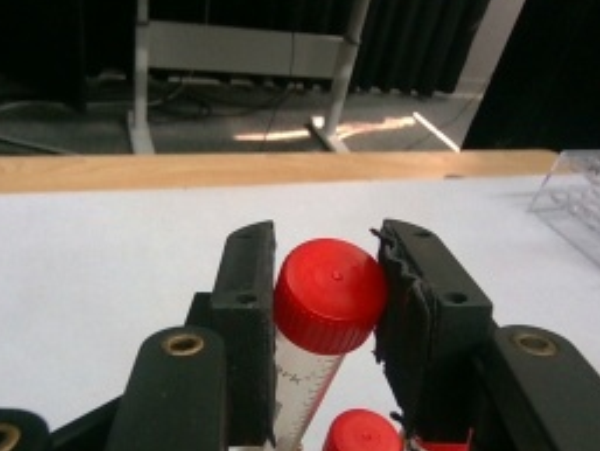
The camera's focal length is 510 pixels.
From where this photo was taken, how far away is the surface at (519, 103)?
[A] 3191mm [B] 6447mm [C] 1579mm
C

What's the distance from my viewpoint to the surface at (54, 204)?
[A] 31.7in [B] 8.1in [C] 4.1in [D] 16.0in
D

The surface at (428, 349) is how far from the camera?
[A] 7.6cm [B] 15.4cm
A

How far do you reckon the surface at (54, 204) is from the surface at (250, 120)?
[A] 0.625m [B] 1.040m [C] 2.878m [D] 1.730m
D

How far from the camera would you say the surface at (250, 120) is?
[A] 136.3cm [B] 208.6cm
B

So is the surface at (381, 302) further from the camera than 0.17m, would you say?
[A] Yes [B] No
B

